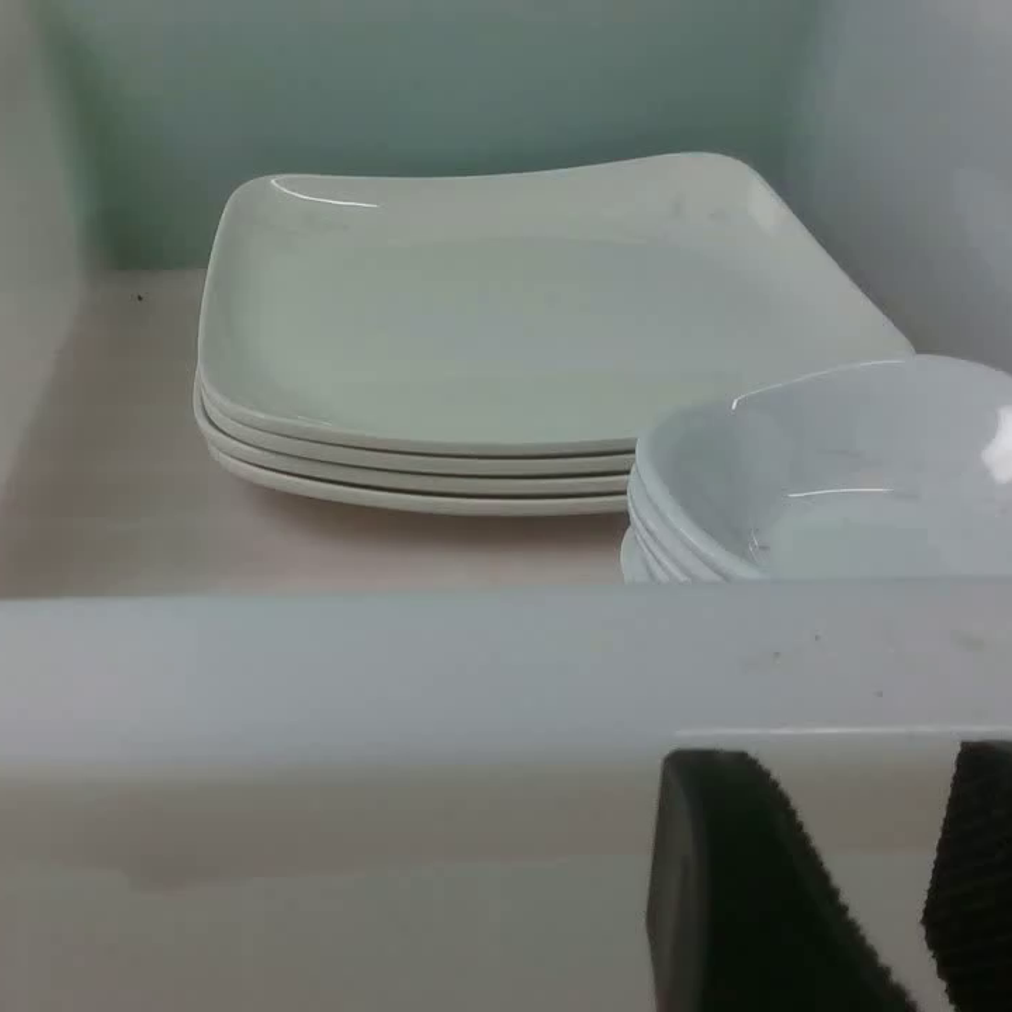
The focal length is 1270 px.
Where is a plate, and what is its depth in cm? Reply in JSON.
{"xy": [287, 482], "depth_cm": 39.6}
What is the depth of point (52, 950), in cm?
16.8
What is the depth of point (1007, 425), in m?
0.332
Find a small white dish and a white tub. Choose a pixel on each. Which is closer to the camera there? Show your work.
Small white dish: at (468, 318), depth ≈ 50.5 cm
White tub: at (187, 785), depth ≈ 13.7 cm
Depths: 13.7 < 50.5
Closer to the camera: white tub
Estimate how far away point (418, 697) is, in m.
0.140
